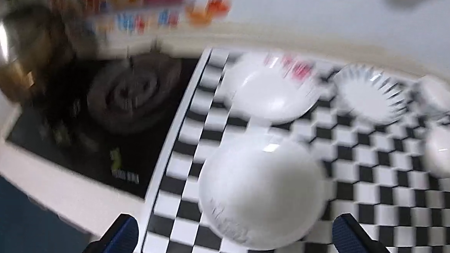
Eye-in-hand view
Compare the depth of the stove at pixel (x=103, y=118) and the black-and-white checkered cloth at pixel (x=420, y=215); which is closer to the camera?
The black-and-white checkered cloth, I think.
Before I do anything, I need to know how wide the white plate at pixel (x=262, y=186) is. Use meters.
0.202 meters, roughly.
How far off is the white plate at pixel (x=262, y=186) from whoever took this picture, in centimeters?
Approximately 38.2 centimeters.
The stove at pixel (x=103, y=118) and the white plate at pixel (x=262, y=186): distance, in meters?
Best guess: 0.361 meters.
